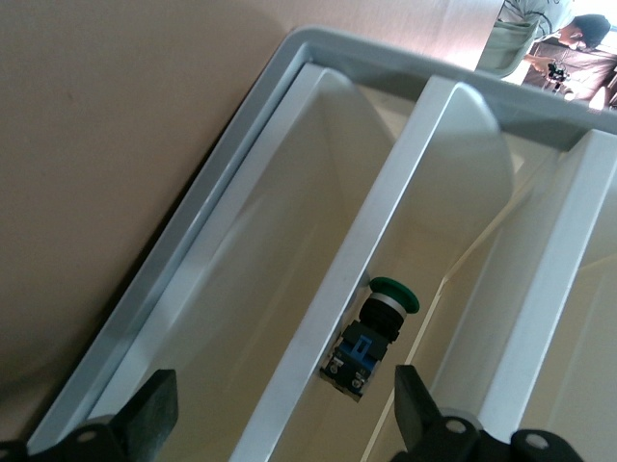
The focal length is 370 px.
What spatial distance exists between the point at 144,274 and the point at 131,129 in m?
0.064

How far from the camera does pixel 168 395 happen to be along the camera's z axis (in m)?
0.142

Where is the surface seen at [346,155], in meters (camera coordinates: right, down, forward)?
(0.024, -0.055, 0.258)

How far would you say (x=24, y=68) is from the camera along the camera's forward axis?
0.097 meters

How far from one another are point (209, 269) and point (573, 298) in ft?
0.824

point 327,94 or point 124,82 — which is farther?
point 327,94

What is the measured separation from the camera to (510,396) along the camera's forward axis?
0.138m

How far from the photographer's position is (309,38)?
189 millimetres

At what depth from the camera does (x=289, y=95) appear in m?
0.188

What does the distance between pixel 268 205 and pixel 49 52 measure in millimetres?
115

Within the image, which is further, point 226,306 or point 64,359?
point 226,306

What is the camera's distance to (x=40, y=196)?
11.5 cm

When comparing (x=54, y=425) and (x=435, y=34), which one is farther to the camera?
(x=435, y=34)

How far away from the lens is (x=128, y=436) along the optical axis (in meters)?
0.114

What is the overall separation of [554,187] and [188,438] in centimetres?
23.6

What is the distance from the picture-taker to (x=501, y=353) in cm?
14.4

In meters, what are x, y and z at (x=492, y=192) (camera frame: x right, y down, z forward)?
(0.115, -0.027, 0.237)

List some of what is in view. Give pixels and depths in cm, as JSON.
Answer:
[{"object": "green-capped button", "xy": [375, 332], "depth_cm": 22.2}]
